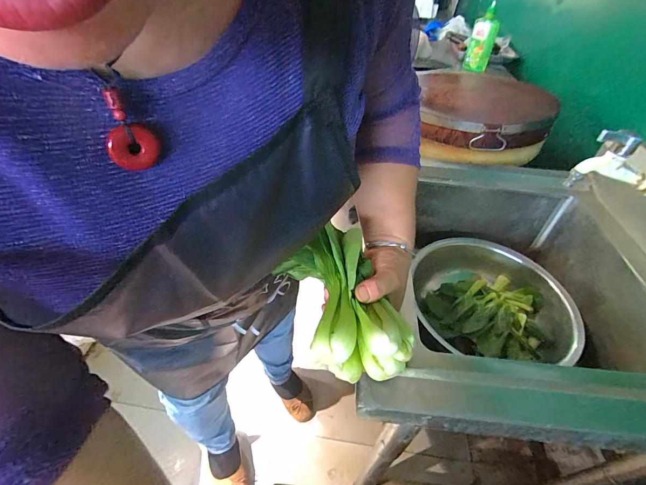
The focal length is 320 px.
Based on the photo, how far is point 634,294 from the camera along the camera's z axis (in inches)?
22.07

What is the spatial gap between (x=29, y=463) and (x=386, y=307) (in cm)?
31.1

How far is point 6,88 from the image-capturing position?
5.44 inches

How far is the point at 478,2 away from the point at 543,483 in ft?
7.056

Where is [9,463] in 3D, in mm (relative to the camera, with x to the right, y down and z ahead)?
(-207, 146, 221)

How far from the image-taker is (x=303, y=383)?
1103 mm

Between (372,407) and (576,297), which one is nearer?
(372,407)

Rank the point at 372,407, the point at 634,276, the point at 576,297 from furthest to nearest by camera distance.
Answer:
the point at 576,297, the point at 634,276, the point at 372,407

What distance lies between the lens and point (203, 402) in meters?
0.688

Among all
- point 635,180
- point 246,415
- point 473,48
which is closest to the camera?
point 635,180

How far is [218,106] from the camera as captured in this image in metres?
0.194

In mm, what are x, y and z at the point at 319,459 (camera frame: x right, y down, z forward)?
(-11, 670, 1009)

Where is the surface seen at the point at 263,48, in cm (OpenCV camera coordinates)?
(-3.6, -11.5, 19.1)

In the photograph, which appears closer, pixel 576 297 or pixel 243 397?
pixel 576 297

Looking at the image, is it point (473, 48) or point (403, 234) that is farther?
point (473, 48)

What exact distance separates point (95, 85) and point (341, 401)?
44.71 inches

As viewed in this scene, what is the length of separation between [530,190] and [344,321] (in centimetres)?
62.1

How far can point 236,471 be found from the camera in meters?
0.927

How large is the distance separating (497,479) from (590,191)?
96.3 cm

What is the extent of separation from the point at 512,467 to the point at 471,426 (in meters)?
0.912

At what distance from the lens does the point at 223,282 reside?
23.1 centimetres

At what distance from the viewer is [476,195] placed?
0.756 metres

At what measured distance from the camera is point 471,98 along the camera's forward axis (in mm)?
1172
